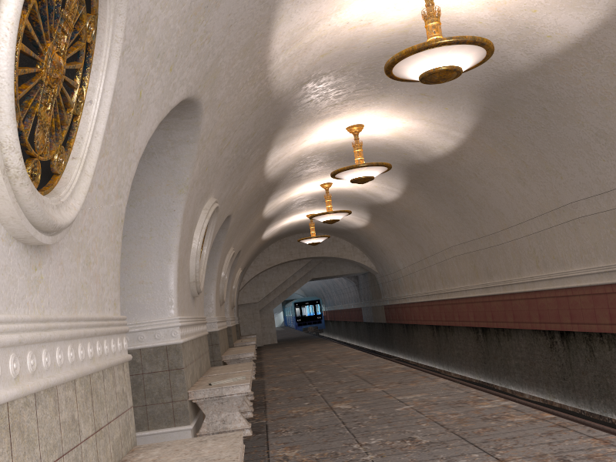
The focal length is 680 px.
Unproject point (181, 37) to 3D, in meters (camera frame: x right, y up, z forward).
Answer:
(-0.76, 1.16, 4.10)

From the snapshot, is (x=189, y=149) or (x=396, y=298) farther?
(x=396, y=298)

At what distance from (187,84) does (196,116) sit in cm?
92

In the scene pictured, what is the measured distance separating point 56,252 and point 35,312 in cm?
35

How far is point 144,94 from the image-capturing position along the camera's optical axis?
387cm

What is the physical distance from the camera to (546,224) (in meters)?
10.9

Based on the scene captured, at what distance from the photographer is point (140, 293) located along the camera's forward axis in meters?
6.58

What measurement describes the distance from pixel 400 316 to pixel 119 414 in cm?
2052

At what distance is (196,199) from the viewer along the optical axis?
7.19 metres

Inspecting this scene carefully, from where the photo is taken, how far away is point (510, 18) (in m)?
7.17

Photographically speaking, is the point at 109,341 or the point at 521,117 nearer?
the point at 109,341

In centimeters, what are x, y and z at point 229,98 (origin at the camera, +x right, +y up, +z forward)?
(-72, 120, 620)

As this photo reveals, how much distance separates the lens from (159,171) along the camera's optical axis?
245 inches

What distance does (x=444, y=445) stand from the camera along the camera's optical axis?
16.8 feet

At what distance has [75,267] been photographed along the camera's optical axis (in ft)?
9.63

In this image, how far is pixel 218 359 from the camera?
12.4m

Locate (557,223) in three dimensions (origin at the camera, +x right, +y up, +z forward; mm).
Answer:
(3810, 110, 10519)

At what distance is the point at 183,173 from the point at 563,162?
5636 millimetres

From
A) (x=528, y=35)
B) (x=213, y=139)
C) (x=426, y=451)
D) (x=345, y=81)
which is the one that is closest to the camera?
(x=426, y=451)

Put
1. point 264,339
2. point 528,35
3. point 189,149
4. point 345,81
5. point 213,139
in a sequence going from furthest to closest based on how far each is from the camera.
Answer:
1. point 264,339
2. point 345,81
3. point 528,35
4. point 213,139
5. point 189,149

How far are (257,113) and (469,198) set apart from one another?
6.57 meters

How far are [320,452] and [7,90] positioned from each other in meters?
4.24
